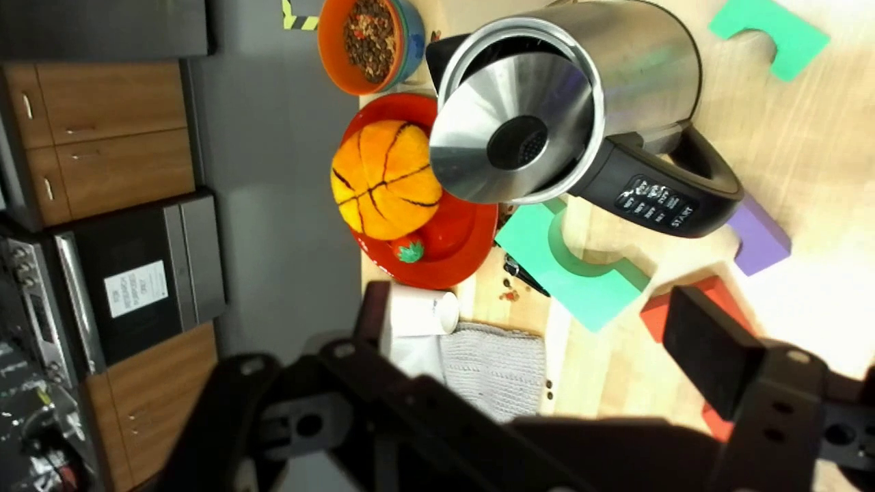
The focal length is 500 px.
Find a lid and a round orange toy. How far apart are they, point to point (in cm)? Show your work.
Lid: at (511, 127), depth ≈ 29.4 cm
Round orange toy: at (387, 190), depth ≈ 56.5 cm
Offset across the image ≈ 10.1 cm
Depth offset = 56.5 - 29.4 = 27.1 cm
Total distance = √(offset across the image² + depth offset²) = √(10.1² + 27.1²) = 28.9 cm
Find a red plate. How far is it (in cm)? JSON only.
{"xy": [456, 233], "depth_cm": 63.9}
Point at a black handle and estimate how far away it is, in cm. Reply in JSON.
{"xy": [679, 199], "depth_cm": 30.6}
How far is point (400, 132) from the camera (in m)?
0.570
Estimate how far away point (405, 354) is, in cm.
66.9
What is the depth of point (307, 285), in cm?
245.0
